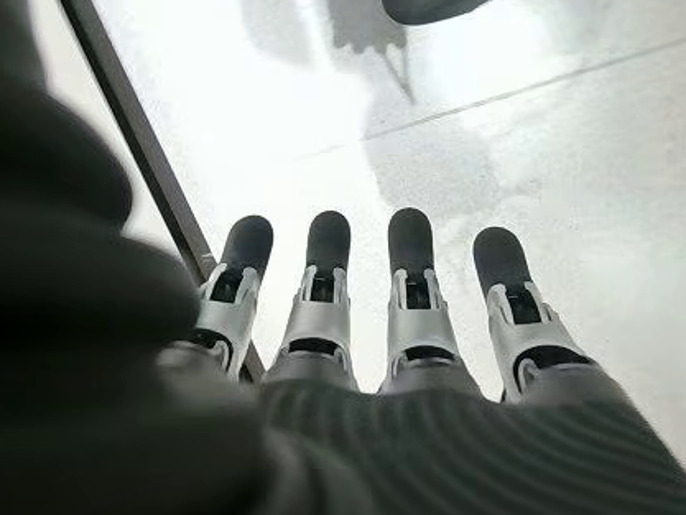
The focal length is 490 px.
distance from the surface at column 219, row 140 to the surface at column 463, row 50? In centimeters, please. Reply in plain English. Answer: 30.2 cm or so.
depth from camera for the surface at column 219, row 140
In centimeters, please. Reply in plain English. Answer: I'd say 59.7 cm.
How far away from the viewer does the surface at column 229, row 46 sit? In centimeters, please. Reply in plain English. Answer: Roughly 54.9 cm.
